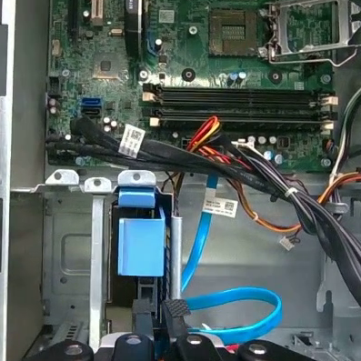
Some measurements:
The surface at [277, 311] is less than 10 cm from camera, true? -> No
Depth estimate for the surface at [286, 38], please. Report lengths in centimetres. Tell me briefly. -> The surface at [286, 38] is at a depth of 31.6 cm.
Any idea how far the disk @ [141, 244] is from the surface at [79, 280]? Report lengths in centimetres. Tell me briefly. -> The distance separating the disk @ [141, 244] and the surface at [79, 280] is roughly 17.2 cm.
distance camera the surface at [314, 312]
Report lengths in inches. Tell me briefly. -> The surface at [314, 312] lies at roughly 13.3 in from the camera.
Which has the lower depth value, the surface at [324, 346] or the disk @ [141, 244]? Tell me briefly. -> Of the surface at [324, 346] and the disk @ [141, 244], the camera is closer to the disk @ [141, 244].
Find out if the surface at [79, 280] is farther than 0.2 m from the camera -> Yes
